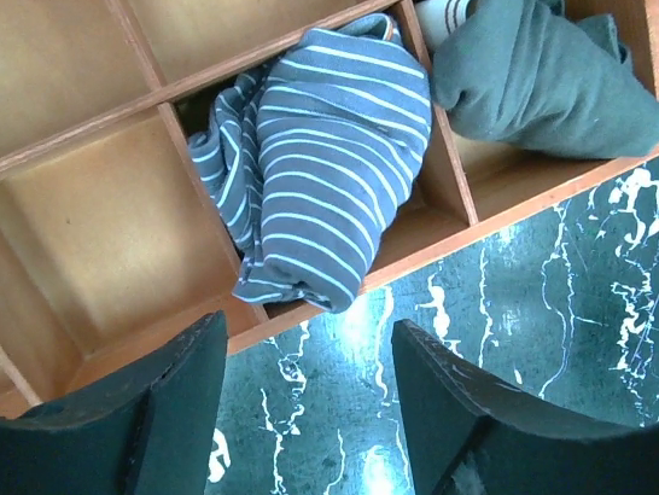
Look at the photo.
Less than 30 centimetres between the lens and pixel (287, 170)? (yes/no)
yes
Can you tell me which is farther away, pixel (384, 112) or pixel (495, 456)?
pixel (384, 112)
Is it the case that pixel (371, 303) lies farther from the camera than pixel (182, 175)? (yes/no)
yes
Pixel (50, 7) — depth?
16.5 centimetres
